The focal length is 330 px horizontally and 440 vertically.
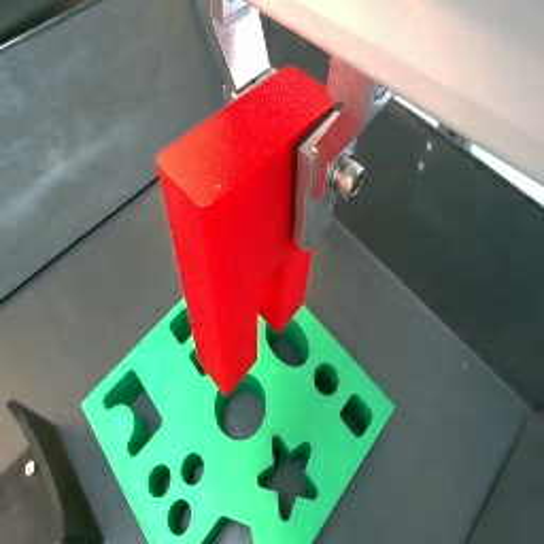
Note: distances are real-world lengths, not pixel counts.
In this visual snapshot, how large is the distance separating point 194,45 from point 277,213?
0.473 m

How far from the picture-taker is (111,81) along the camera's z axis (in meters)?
0.450

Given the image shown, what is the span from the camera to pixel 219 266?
0.117 meters

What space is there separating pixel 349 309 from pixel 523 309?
0.184 m

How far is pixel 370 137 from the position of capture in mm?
387

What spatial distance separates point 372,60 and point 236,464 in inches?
11.85

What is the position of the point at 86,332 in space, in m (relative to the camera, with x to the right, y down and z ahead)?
(-0.235, 0.060, 0.430)

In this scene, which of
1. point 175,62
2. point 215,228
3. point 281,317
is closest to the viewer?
point 215,228

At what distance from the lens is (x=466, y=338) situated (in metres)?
0.405

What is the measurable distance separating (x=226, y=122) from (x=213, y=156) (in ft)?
0.045

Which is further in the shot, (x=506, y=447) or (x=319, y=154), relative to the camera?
(x=506, y=447)

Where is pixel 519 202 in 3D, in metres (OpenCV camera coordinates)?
(0.230, -0.047, 0.298)

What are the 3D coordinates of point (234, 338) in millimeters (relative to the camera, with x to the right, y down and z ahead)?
(-14, 23, 151)

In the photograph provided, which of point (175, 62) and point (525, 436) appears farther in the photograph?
point (175, 62)

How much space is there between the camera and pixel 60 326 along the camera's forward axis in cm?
43.4

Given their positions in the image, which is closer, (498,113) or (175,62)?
(498,113)

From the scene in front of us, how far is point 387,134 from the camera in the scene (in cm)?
36.9

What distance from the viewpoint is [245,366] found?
175 millimetres

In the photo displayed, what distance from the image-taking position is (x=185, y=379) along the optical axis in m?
0.351

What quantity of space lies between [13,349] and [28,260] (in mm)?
95

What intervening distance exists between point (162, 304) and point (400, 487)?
328 mm

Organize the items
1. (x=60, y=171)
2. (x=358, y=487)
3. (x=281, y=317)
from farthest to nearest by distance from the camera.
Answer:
1. (x=60, y=171)
2. (x=358, y=487)
3. (x=281, y=317)

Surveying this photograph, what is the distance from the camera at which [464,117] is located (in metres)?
0.066
